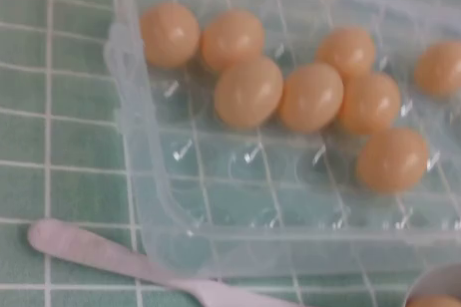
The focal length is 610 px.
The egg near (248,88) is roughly 1.8in across.
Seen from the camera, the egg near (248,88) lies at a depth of 15.2in.
